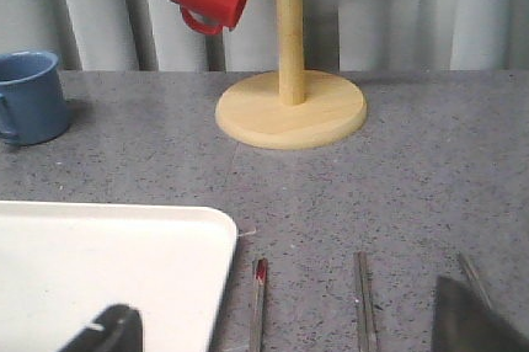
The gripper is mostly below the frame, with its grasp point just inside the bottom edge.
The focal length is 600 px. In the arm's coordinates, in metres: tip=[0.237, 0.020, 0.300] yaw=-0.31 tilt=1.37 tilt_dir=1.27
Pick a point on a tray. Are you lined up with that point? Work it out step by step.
Tray: pixel (0, 281)
Spot straight below the gripper: below the picture
Error right in the picture ≈ -0.208 m
Error up in the picture ≈ 0.230 m
Picture right, in the arm's axes = (cos(yaw), sin(yaw)) = (cos(-0.31), sin(-0.31)) = (0.952, -0.305)
Picture up, in the arm's axes = (-sin(yaw), cos(yaw)) = (0.305, 0.952)
Move = error right × picture right + error up × picture up = -0.208 × (0.952, -0.305) + 0.230 × (0.305, 0.952) = (-0.128, 0.282) m
Goal = tip + move = (0.237, 0.020) + (-0.128, 0.282) = (0.109, 0.302) m
Distance to move = √((-0.128)² + 0.282²) = 0.310 m
Lined up (within 0.02 m)? 0.310 ≥ 0.02, so no
